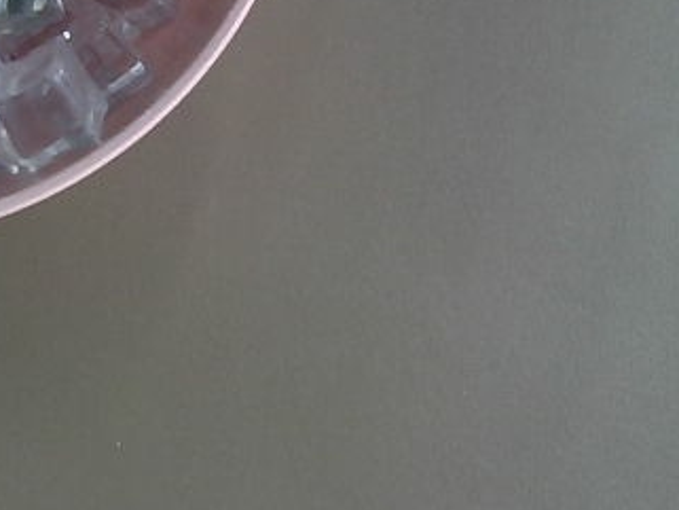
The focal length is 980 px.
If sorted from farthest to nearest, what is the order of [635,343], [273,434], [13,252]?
[635,343], [273,434], [13,252]

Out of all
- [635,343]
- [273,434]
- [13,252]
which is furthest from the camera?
[635,343]

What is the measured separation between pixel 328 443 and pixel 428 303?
0.177 ft

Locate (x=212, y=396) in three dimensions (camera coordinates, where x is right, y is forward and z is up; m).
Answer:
(-0.039, 0.304, -0.044)

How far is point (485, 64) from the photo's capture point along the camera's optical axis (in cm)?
31.8

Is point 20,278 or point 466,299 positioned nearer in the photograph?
point 20,278

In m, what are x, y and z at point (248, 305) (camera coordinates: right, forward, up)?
(-0.028, 0.305, -0.016)

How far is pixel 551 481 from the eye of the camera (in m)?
0.329

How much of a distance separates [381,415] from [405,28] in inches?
4.83

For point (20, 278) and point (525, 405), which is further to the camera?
point (525, 405)

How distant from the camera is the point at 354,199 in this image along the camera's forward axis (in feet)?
1.020

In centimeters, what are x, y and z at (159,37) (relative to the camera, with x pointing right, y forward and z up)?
(-4.6, 24.5, 5.6)

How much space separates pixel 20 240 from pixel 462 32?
0.154m

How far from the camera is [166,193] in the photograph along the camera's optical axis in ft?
0.976

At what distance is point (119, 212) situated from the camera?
295mm

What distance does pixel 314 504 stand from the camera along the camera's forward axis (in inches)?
12.31

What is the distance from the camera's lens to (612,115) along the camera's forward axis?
1.077ft

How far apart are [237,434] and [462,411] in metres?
0.072

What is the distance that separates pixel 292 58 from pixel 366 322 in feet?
0.283

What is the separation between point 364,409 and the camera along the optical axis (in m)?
0.315

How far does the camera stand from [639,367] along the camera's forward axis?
1.095 ft

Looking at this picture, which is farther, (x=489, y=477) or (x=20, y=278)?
(x=489, y=477)

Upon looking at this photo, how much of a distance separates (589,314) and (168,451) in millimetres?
141
